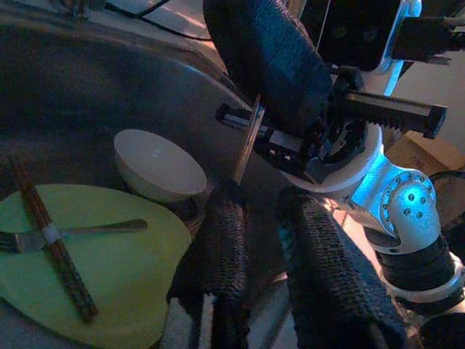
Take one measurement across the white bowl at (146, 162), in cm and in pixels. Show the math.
True size ≈ 13.5 cm
Edges: (115, 147), (201, 190)
Apparent size = √((201 - 115)² + (190 - 147)²) = 96 px
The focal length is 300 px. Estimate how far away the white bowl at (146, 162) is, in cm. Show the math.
Depth = focal length · true size / apparent size = 300 · 13.5 / 96 = 42.2 cm
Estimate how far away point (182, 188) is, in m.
0.434
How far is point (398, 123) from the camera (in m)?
0.130
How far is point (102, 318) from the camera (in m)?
0.268
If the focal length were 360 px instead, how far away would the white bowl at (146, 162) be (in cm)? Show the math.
Depth = focal length · true size / apparent size = 360 · 13.5 / 96 = 50.6 cm
